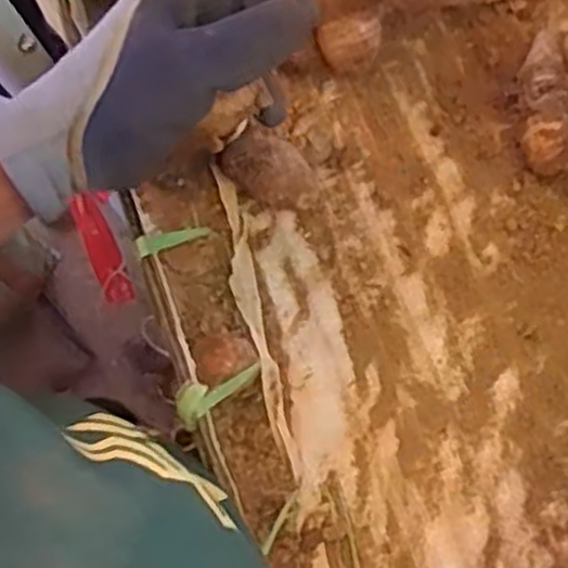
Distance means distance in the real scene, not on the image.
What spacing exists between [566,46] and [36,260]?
101.0 cm

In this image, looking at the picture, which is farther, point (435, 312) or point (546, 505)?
point (435, 312)

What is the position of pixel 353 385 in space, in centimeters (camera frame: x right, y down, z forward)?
(3.9, 5.7, 46.0)

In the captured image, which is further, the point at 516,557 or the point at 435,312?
the point at 435,312

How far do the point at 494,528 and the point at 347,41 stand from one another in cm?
29.5

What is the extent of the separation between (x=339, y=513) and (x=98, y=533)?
20.6cm

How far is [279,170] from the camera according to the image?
0.48 meters

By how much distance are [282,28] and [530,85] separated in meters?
0.21

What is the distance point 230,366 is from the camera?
42.8 cm

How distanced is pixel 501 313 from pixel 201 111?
0.21m

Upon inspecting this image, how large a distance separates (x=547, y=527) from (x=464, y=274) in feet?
0.49

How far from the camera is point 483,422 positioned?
1.478 feet

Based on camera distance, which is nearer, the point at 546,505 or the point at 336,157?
the point at 546,505

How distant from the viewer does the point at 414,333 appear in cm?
47.3

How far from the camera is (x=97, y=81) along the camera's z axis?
1.158 ft

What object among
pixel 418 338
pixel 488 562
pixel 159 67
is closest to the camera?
pixel 159 67

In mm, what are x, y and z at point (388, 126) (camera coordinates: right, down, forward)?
(66, -98, 523)

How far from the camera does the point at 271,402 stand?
1.478 ft

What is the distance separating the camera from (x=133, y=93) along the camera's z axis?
35.9cm

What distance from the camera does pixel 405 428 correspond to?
45.2 centimetres

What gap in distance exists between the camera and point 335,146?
1.688ft

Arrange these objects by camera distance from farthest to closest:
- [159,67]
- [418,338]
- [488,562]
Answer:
[418,338] > [488,562] > [159,67]

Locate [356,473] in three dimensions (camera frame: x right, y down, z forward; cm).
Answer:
(3.9, 10.2, 44.2)
